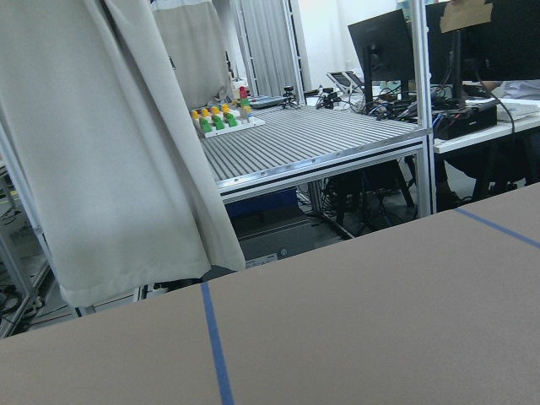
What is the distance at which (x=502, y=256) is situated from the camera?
42.8cm

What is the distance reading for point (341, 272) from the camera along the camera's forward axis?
0.449 meters

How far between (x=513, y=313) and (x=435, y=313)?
0.064 metres

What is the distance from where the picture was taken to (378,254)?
0.472 metres

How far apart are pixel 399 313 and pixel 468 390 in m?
0.096

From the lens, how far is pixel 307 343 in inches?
13.94

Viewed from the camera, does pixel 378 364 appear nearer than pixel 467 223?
Yes

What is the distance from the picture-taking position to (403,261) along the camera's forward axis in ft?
1.473

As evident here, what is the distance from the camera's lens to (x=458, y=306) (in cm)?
36.4

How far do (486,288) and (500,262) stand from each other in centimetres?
5.5

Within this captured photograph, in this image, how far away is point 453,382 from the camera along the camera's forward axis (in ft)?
0.945

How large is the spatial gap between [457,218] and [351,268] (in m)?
0.187

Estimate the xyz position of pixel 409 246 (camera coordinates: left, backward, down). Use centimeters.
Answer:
(-16.9, -47.7, 5.1)

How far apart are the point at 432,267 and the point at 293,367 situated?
0.646ft

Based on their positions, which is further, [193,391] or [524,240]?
[524,240]

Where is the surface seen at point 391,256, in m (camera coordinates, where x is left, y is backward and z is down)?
(-0.143, -0.462, 0.061)

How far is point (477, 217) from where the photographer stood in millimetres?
525

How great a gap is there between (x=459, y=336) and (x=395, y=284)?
90 mm

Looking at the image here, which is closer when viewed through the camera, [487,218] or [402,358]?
[402,358]

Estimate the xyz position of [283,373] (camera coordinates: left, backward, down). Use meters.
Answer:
(-0.011, -0.328, 0.141)

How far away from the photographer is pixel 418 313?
1.194ft
